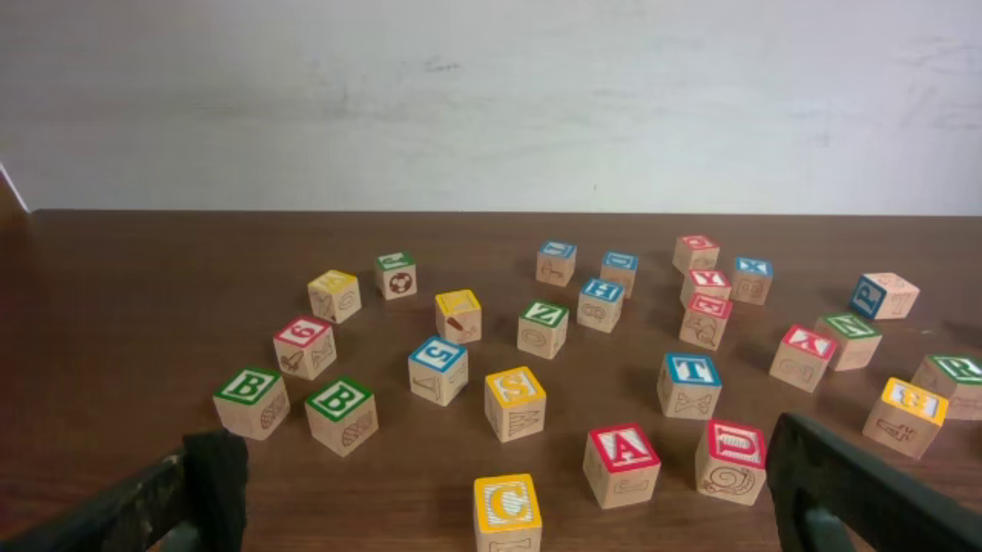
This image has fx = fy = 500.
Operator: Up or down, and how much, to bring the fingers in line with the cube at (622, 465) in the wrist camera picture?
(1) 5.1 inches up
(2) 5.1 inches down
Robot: 2
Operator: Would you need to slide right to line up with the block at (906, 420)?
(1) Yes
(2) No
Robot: 1
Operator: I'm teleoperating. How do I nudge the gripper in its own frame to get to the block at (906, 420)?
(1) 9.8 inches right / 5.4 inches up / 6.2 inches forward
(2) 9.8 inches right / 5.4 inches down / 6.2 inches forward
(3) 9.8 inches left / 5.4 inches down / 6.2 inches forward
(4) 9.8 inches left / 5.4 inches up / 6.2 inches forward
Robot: 2
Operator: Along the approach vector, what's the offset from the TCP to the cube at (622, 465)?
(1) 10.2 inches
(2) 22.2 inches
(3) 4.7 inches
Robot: 3
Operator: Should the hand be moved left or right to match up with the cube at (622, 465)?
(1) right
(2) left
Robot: 1
